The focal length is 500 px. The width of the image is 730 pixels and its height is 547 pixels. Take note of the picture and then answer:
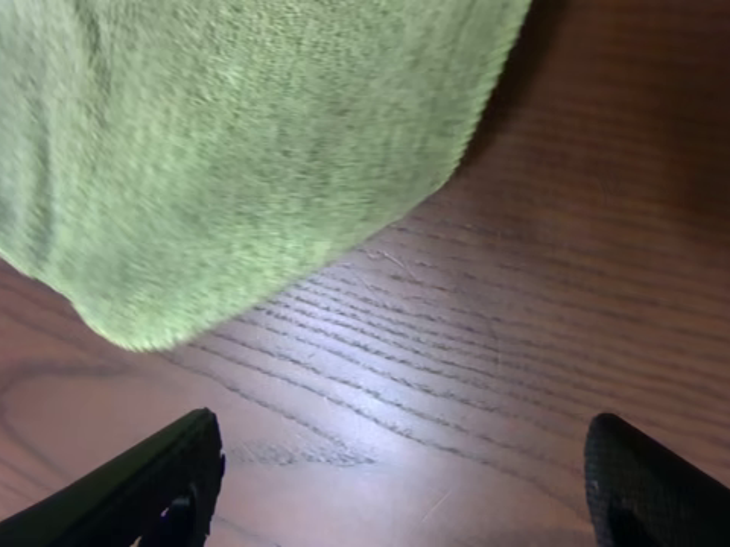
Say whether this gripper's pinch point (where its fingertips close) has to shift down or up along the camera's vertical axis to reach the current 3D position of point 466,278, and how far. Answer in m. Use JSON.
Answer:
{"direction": "up", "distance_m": 0.033}

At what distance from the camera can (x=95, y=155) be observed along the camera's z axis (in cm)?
18.4

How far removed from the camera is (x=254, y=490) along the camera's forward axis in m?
0.207

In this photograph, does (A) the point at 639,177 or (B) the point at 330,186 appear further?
(B) the point at 330,186

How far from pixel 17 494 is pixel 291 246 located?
21.6cm

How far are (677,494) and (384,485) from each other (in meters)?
0.132

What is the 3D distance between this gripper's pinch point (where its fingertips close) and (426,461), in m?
0.090

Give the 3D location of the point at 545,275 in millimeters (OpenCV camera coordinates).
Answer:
(55, 1, 147)

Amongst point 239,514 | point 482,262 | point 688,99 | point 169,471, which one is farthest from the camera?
point 239,514

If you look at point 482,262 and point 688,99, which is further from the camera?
point 482,262

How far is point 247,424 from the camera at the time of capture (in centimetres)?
20.0

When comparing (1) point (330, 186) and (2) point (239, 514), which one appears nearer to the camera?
(1) point (330, 186)

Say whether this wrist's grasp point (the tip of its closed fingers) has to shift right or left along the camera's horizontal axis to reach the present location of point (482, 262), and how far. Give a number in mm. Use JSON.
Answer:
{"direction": "right", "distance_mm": 31}

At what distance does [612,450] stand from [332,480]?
0.129m

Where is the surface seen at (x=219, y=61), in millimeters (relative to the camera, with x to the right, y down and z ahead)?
(-46, -67, 159)

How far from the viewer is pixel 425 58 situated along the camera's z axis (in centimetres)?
13.8

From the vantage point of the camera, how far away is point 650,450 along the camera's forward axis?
78 mm

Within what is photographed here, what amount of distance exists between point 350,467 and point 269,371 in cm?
4.8

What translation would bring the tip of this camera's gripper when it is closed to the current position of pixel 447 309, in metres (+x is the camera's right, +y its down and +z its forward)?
(0.021, -0.023, 0.065)

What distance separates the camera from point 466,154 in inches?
5.76

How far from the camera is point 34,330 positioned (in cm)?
22.8

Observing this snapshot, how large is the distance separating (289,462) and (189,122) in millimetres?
132

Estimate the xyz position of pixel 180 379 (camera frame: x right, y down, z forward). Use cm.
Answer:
(-7.5, 4.3, 20.6)

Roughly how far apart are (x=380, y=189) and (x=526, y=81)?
0.053 meters

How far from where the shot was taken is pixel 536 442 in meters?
0.161

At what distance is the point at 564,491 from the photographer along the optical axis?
16.2cm

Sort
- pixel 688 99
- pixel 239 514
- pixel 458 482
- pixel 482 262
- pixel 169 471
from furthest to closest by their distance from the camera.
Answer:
pixel 239 514, pixel 458 482, pixel 482 262, pixel 688 99, pixel 169 471
